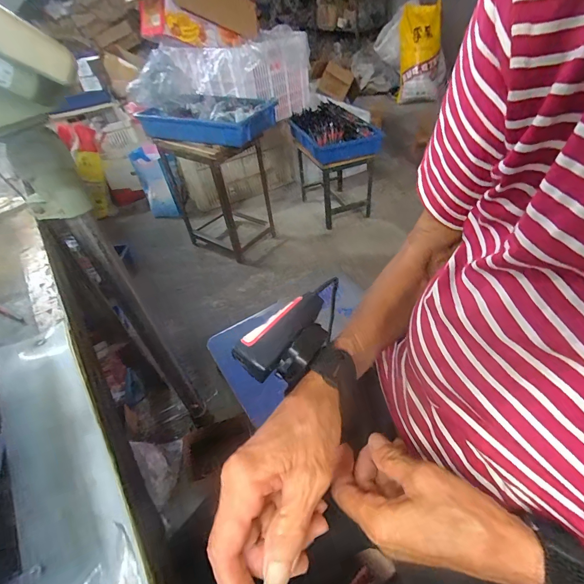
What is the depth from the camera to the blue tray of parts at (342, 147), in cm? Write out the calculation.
Opposite edges: (296, 115), (366, 157)
Physical span across the view ≈ 34.6 cm
Span in the image = √((366 − 296)² + (157 − 115)²) = 82 px
Focal length ≈ 340 px
Depth = focal length × physical span / span in the image = 340 × 34.6 / 82 = 143.5 cm
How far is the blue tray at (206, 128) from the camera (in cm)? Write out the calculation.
Opposite edges: (137, 120), (277, 120)
Physical span across the view ≈ 50.2 cm
Span in the image = 277 − 137 = 140 px
Depth = focal length × physical span / span in the image = 340 × 50.2 / 140 = 121.9 cm
